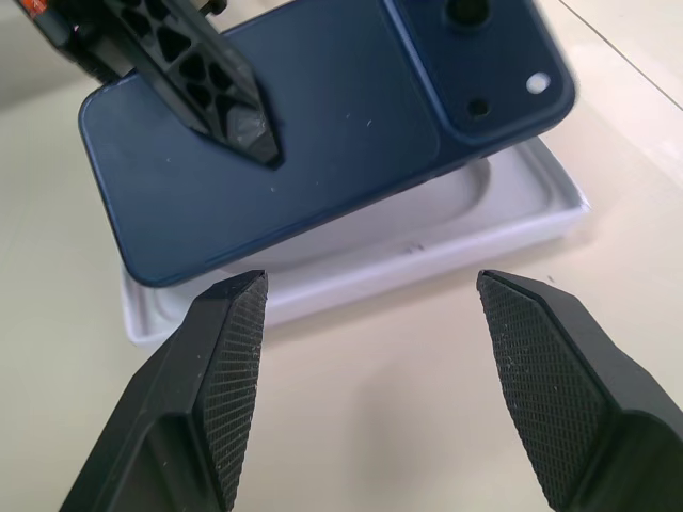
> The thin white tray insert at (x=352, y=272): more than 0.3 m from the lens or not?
no
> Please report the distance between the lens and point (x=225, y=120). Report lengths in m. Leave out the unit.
0.127
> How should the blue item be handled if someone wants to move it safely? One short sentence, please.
Hold it gently by its edges and keep pressure off the camera area.
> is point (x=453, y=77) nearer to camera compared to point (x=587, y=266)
yes
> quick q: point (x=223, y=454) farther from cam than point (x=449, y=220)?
no
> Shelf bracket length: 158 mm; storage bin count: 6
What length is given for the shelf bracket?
158 mm
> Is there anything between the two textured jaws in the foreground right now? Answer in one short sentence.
No, the jaws are open with nothing between them.
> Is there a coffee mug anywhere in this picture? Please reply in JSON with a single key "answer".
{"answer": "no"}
